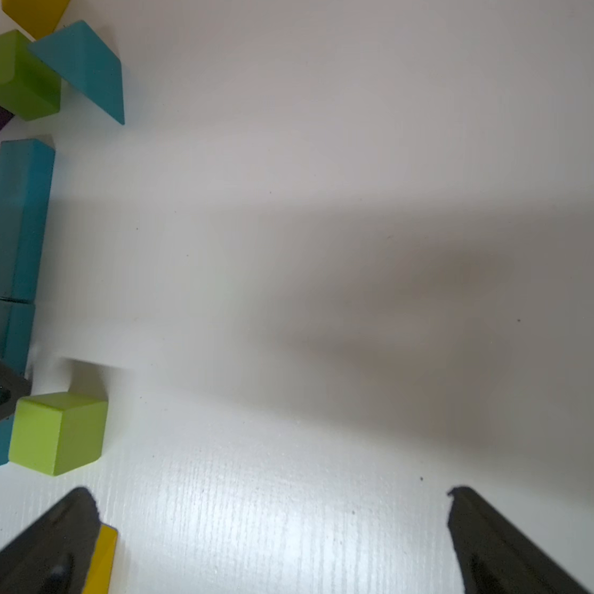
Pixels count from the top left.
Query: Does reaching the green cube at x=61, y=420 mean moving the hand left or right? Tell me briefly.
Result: Left!
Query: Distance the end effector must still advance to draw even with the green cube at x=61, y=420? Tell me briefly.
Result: About 6.6cm.
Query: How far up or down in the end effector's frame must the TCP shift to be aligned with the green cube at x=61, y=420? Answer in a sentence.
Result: Move the gripper 3.2cm down.
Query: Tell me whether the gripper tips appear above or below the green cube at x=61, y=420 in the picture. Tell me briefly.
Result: In the picture, the gripper tips are below the green cube at x=61, y=420.
